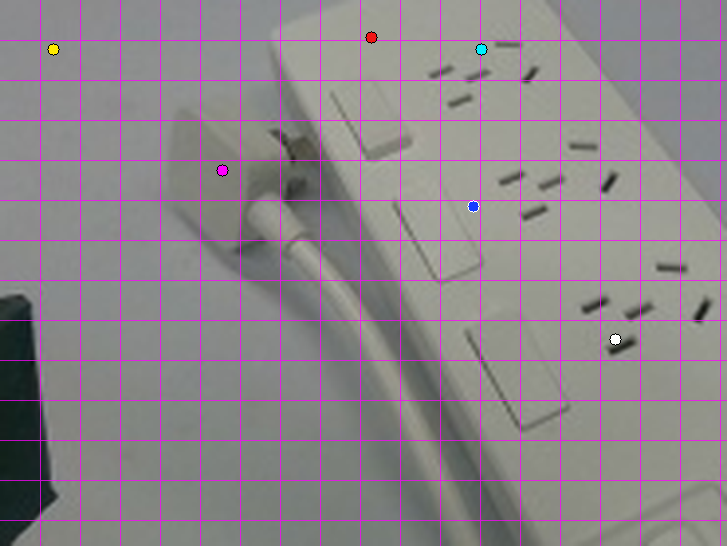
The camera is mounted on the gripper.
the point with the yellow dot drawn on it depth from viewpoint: 31.0cm
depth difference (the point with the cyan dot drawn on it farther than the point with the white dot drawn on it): 4.9cm
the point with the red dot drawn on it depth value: 26.7cm
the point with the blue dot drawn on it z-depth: 23.4cm
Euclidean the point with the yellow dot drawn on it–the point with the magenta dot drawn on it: 11.3cm
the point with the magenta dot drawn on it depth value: 24.1cm
